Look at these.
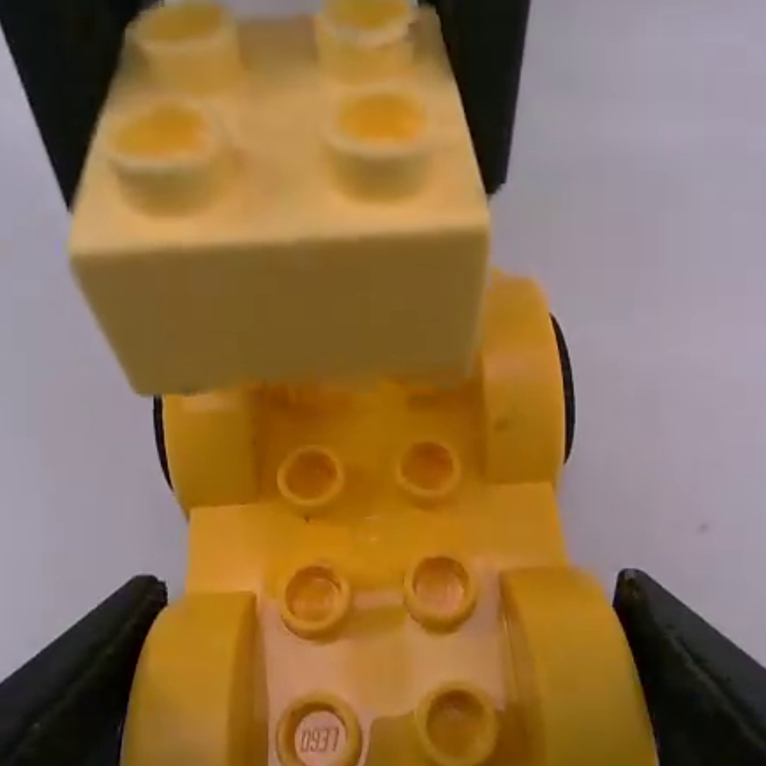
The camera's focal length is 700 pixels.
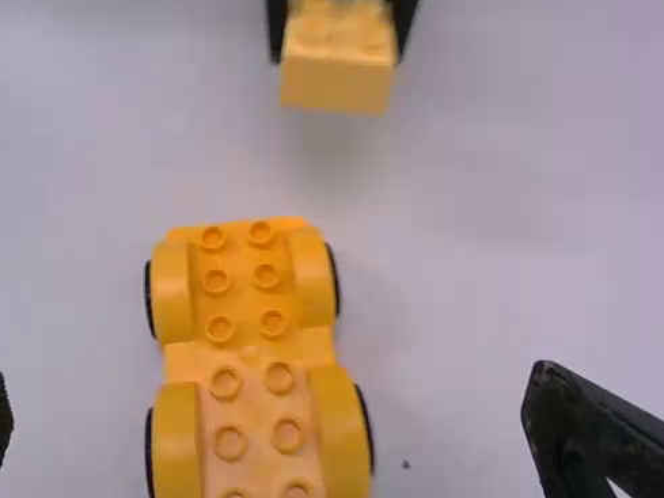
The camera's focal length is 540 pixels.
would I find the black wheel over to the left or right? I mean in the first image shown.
Right
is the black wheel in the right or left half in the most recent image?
Left
